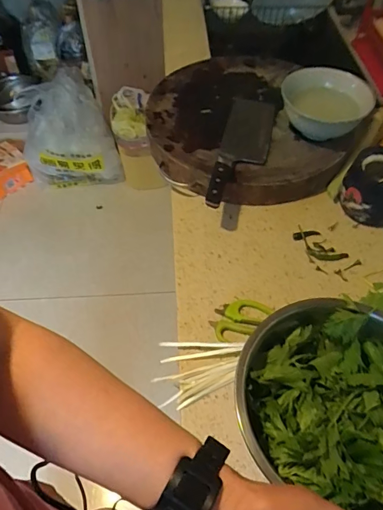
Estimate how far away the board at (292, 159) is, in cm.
79.0
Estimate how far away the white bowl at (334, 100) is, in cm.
73.0
